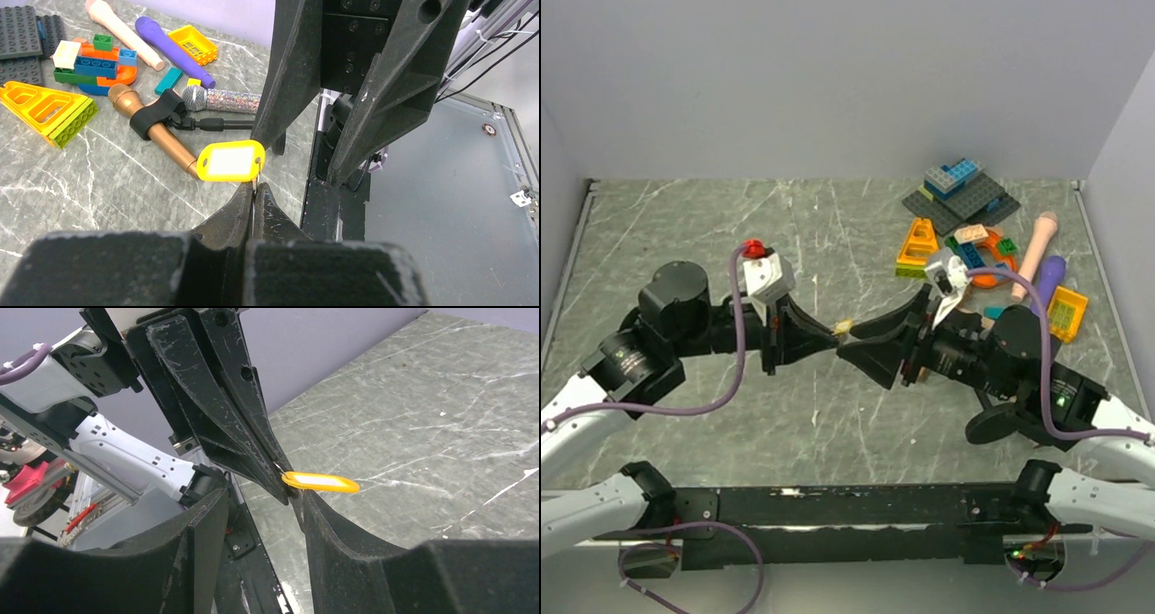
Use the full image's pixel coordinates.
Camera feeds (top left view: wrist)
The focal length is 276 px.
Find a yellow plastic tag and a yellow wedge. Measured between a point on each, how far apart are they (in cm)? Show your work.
Yellow plastic tag: pixel (230, 161), depth ≈ 14.4 cm
Yellow wedge: pixel (44, 111), depth ≈ 46.1 cm
Offset in the image plane ≈ 36.8 cm
Depth offset = 46.1 - 14.4 = 31.7 cm
Total distance = √(offset in the image plane² + depth offset²) = √(36.8² + 31.7²) = 48.6 cm
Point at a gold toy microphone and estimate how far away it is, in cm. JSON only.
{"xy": [153, 130], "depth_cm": 47.3}
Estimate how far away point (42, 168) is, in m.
0.433
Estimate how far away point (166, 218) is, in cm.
43.4
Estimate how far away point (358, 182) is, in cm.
54.3
